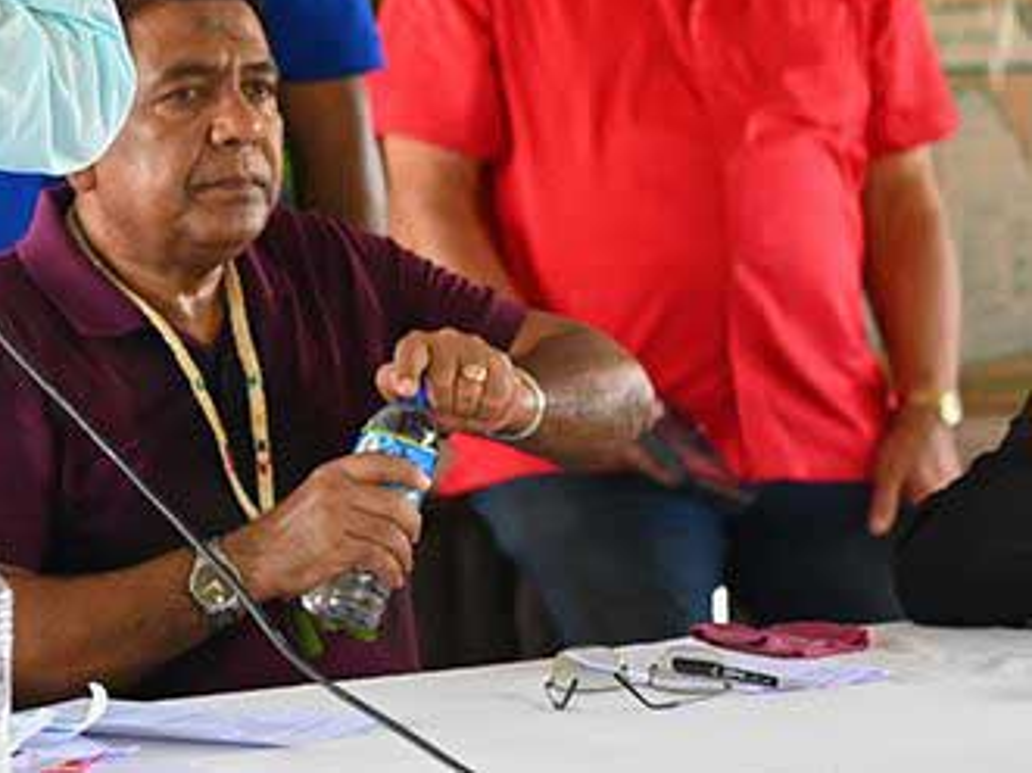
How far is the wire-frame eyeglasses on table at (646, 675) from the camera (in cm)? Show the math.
Edge pixels: (542, 686), (778, 677)
True span ≈ 16.6 cm
Span in pixels = √((778 − 542)² + (686 − 677)²) = 236 px
Focal length ≈ 6580 px
Depth = focal length × true span ÷ span in pixels = 6580 × 16.6 ÷ 236 = 462.8 cm
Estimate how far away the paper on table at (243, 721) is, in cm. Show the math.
Edge pixels: (83, 732), (371, 724)
True span ≈ 18.9 cm
Span in pixels = √((371 − 83)² + (732 − 724)²) = 288 px
Depth = focal length × true span ÷ span in pixels = 6580 × 18.9 ÷ 288 = 431.8 cm
